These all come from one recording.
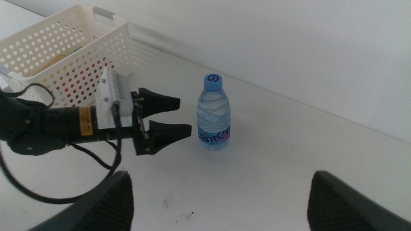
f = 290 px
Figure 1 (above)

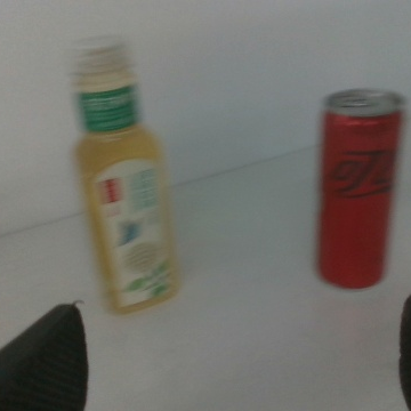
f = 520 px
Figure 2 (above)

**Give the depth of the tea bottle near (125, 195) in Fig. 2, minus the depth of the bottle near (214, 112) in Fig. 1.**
-14.3 centimeters.

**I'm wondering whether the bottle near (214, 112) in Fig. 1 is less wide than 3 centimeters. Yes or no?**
No.

